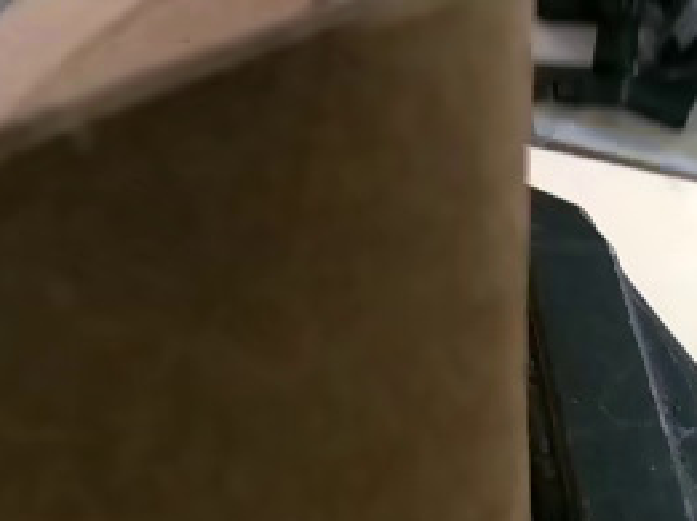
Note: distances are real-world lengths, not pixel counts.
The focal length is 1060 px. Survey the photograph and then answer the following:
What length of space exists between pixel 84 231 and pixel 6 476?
0.01 m

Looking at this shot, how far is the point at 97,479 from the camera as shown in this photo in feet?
0.18

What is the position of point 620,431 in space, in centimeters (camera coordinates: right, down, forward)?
(1.7, 1.0, 6.6)

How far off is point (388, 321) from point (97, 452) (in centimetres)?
1.6

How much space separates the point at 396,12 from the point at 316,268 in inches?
0.55

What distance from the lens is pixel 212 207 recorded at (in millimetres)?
53

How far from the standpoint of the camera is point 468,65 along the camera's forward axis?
0.06m

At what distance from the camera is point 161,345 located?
2.15 inches

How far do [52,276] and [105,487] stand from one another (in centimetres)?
1.1

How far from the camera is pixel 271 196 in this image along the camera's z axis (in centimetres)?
5.4

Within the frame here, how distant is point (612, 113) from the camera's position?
0.726ft

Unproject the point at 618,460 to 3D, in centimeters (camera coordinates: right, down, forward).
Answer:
(1.6, 1.2, 6.5)

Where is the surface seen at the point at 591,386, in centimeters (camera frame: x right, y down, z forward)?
(1.5, 0.8, 6.8)

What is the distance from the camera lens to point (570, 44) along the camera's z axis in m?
0.20

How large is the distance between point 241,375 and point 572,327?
0.03 metres

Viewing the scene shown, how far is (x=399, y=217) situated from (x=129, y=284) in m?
0.01

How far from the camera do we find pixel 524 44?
0.198ft

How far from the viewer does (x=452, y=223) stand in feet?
0.19
